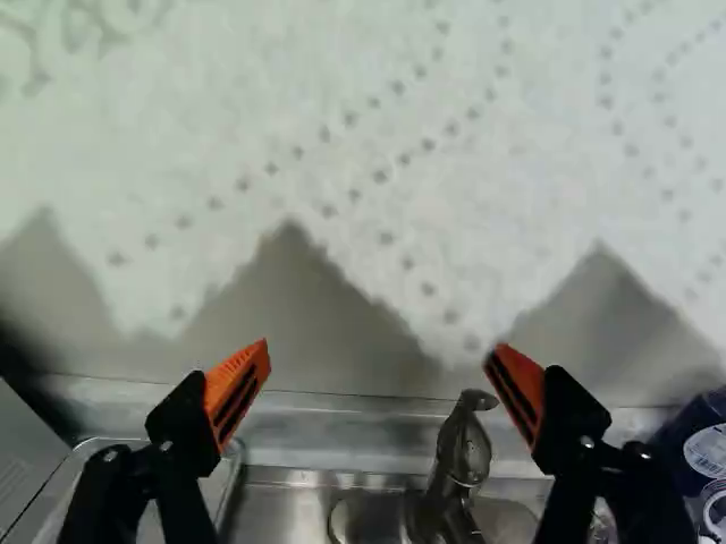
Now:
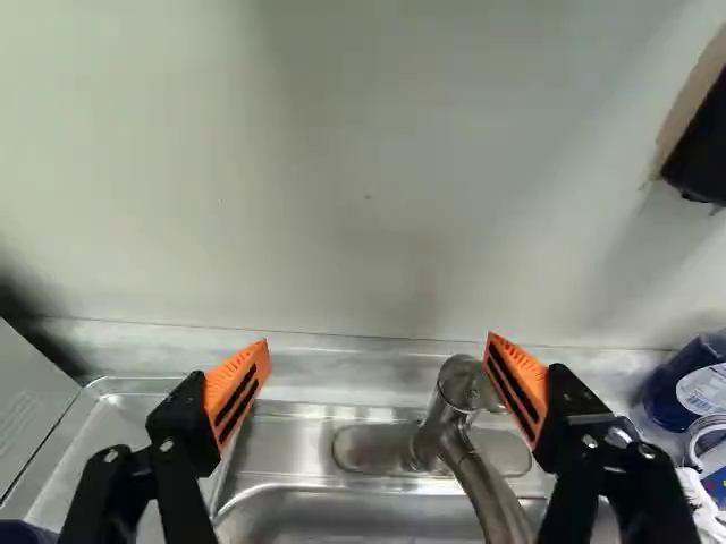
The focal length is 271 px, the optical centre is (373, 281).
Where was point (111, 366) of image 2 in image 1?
[104, 426]
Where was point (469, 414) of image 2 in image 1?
[471, 488]
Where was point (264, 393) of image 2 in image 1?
[257, 458]
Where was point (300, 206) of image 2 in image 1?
[301, 274]
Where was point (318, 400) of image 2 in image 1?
[312, 466]
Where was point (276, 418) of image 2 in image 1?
[269, 487]
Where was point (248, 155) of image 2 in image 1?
[256, 231]
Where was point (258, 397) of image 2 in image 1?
[250, 461]
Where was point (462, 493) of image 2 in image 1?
out of view
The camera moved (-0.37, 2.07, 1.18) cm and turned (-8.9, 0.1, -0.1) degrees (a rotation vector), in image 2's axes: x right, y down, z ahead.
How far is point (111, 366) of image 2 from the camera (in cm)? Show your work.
In image 1: (104, 426)
Lens distortion: too large to triangulate
Depth by eye ≈ 38.0 cm
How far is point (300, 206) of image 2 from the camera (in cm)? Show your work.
In image 1: (301, 274)
Lens distortion: small
Corrected for the turn = (301, 274) rotated by (8.9, -0.1, 0.1) degrees = (299, 231)
Shift in y = 231 - 206 = 25 px
Pixels from centre = 231 - 281 = -50 px
Depth = (focal length × move down - pixels from centre × move ahead) / shift = (271 × 2.07 - (-50) × 1.18) / 25 = (560.97 - (-59)) / 25 = 619.97 / 25 = 24.8 cm
